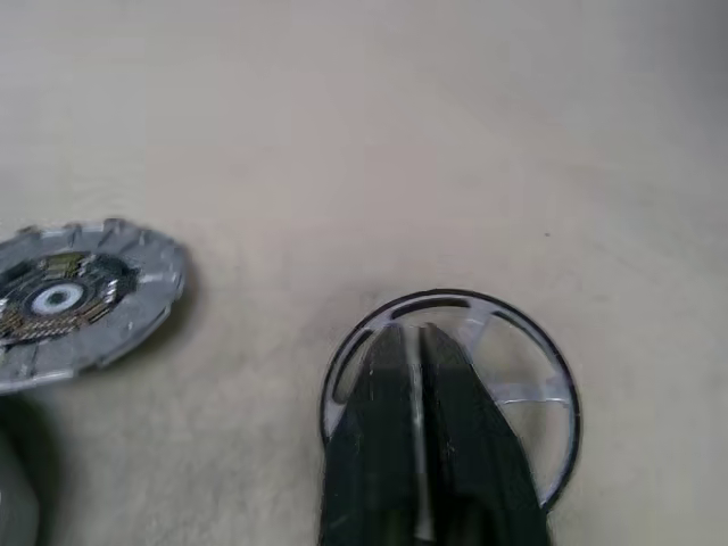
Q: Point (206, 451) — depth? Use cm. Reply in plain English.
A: Point (206, 451) is at a depth of 13.4 cm.
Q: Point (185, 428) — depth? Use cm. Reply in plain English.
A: Point (185, 428) is at a depth of 13.9 cm.
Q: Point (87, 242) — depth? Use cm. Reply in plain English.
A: Point (87, 242) is at a depth of 17.9 cm.
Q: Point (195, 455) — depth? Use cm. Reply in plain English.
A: Point (195, 455) is at a depth of 13.3 cm.
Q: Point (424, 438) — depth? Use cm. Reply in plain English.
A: Point (424, 438) is at a depth of 6.9 cm.
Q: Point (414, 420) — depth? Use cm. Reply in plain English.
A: Point (414, 420) is at a depth of 7.0 cm.
